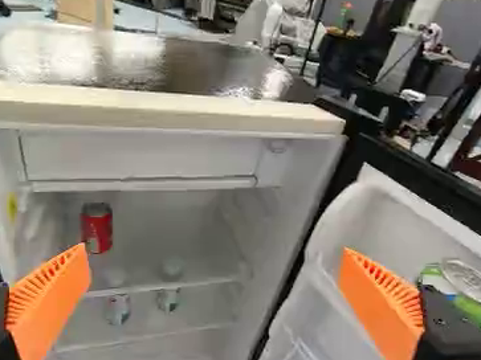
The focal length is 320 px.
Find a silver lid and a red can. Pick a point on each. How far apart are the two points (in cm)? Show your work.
Silver lid: pixel (472, 282), depth ≈ 27.4 cm
Red can: pixel (94, 211), depth ≈ 61.6 cm
Gap in the image plane ≈ 46.4 cm
Depth gap = 61.6 − 27.4 = 34.2 cm
Straight-line distance = √(gap in the image plane² + depth gap²) = √(46.4² + 34.2²) = 57.6 cm
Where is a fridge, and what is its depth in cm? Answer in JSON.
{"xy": [251, 203], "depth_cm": 66.8}
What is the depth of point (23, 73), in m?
0.341
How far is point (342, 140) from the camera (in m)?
0.406
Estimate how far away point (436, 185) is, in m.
0.318
